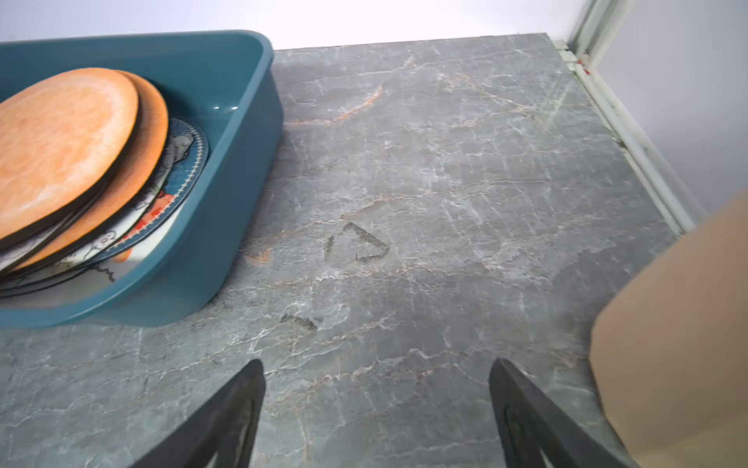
**Question:** For a student exercise: find the displacement, in the gripper frame, from the fingertips to the orange coaster at (x=68, y=121). Answer in cm. Return JSON. Use signs: + is right and down and forward.
**Answer:** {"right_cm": -26.2, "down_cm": -6.5, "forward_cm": 17.2}

